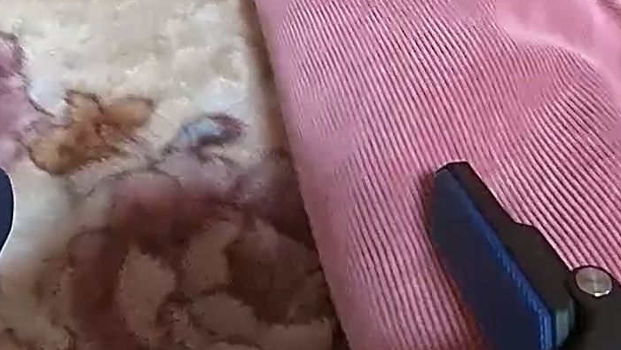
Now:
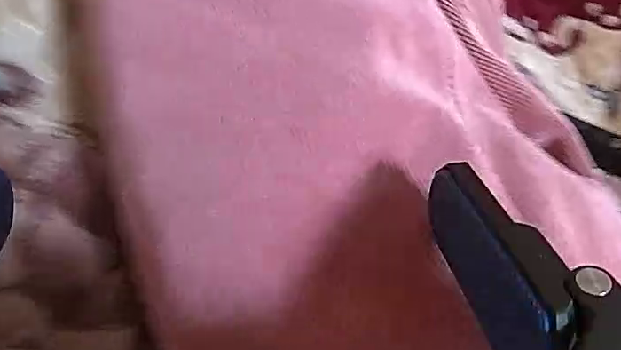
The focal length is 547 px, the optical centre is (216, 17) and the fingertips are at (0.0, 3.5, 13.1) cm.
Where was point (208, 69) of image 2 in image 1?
[357, 70]
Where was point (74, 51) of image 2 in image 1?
[270, 95]
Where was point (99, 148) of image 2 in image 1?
[292, 167]
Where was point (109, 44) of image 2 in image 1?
[282, 72]
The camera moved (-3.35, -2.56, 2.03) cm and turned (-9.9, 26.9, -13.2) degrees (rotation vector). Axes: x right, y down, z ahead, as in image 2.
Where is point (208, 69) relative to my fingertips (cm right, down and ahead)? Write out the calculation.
Same point in image 1: (357, 70)
Lens distortion: small
Without the rotation = (357, 70) rotated by (9.9, -26.9, 13.2) degrees = (92, -25)
Shift in x = 92 - 208 = -116 px
Pixels from centre = 92 - 216 = -124 px
Depth = (focal length * move right - pixels from centre * move ahead) / shift = (547 * (-3.35) - (-124) * 2.03) / (-116) = (-1832.45 - (-251.72)) / (-116) = -1580.73 / (-116) = 13.6 cm
Right of the camera = (x - centre x) * depth / focal length = (208 - 216) * 13.6 / 547 = -0.2 cm
Down from the camera = (y - centre y) * depth / focal length = (69 - 17) * 13.6 / 547 = 1.3 cm
From the fingertips = (right, down, depth) - fingertips = (-0.2, 1.3, 13.6) - (0.0, 3.5, 13.1) = (-0.2, -2.2, 0.5) cm
Would the fingertips close on that exact spot? no
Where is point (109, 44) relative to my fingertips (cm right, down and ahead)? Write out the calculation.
Same point in image 1: (282, 72)
Lens distortion: small
Without the rotation = (282, 72) rotated by (9.9, -26.9, 13.2) degrees = (15, -40)
Shift in x = 15 - 109 = -94 px
Pixels from centre = 15 - 216 = -201 px
Depth = (focal length * move right - pixels from centre * move ahead) / shift = (547 * (-3.35) - (-201) * 2.03) / (-94) = (-1832.45 - (-408.03)) / (-94) = -1424.42 / (-94) = 15.2 cm
Right of the camera = (x - centre x) * depth / focal length = (109 - 216) * 15.2 / 547 = -3.0 cm
Down from the camera = (y - centre y) * depth / focal length = (44 - 17) * 15.2 / 547 = 0.8 cm
From the fingertips = (right, down, depth) - fingertips = (-3.0, 0.8, 15.2) - (0.0, 3.5, 13.1) = (-3.0, -2.7, 2.1) cm
Would the fingertips close on that exact spot? no
